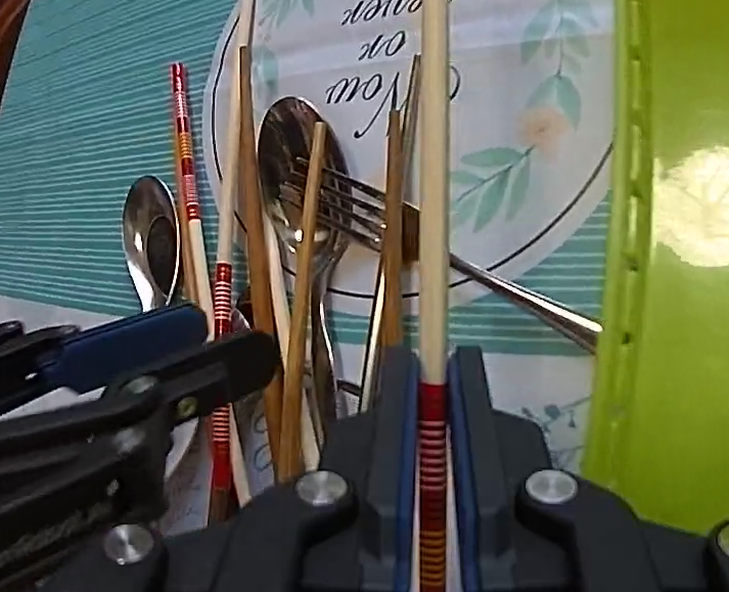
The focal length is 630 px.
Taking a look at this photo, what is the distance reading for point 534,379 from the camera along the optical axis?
0.199 metres

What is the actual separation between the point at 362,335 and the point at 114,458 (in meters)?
0.129

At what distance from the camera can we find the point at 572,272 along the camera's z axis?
0.640 ft

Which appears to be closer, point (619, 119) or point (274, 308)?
point (619, 119)

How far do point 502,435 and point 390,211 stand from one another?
0.425 ft

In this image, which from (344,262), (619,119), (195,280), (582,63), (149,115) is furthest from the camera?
(149,115)

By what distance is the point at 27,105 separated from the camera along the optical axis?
0.383 metres

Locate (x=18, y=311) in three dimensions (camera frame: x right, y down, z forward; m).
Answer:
(-0.221, 0.017, 0.358)

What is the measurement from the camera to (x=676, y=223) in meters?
0.175

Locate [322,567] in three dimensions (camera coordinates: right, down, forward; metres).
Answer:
(-0.006, 0.035, 0.075)

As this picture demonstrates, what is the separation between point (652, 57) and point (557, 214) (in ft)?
0.205

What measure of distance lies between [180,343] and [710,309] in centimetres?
17.0

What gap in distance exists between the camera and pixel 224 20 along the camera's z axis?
0.945ft

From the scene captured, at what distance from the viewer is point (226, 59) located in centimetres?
28.3

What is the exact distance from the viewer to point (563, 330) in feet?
0.637

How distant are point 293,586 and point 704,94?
185mm

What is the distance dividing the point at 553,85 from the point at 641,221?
0.199 ft

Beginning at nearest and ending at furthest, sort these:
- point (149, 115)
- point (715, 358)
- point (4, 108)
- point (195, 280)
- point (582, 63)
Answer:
point (715, 358) < point (582, 63) < point (195, 280) < point (149, 115) < point (4, 108)

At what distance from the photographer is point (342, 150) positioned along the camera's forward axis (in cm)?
24.3

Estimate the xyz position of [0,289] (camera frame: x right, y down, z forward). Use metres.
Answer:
(-0.248, 0.004, 0.375)

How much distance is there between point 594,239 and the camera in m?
0.192

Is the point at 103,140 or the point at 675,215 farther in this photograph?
the point at 103,140

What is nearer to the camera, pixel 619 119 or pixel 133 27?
pixel 619 119
